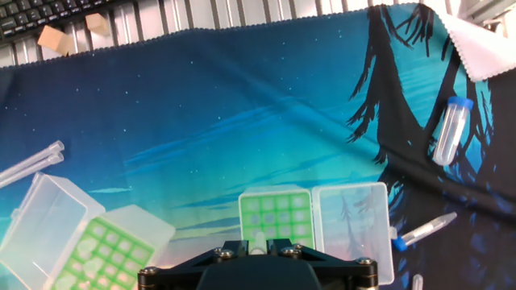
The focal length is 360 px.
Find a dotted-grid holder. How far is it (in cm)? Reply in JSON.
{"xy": [275, 212], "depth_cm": 43.7}
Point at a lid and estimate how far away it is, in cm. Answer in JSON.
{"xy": [56, 212], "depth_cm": 56.6}
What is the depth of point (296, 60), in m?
0.57
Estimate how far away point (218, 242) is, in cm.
56.8
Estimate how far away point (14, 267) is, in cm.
54.5
